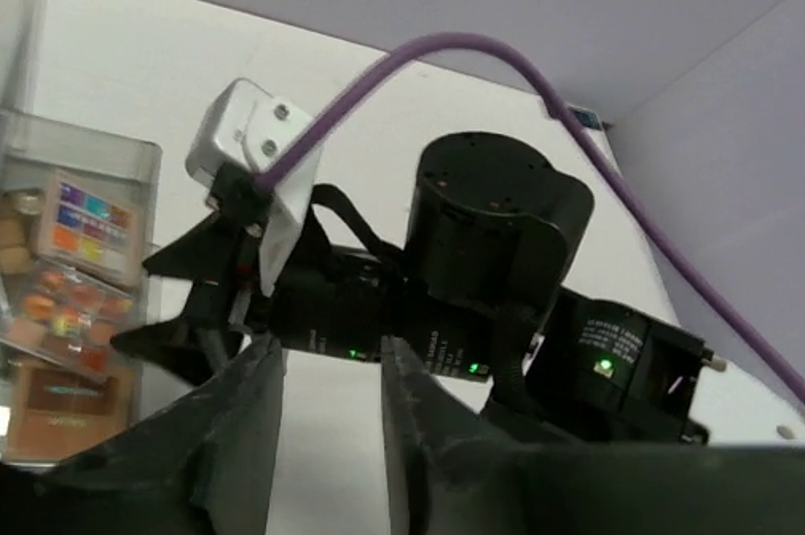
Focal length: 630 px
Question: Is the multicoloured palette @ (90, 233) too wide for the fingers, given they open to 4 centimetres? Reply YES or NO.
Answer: YES

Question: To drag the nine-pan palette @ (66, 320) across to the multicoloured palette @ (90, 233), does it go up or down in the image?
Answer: up

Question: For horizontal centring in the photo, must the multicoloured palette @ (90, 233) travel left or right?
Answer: right

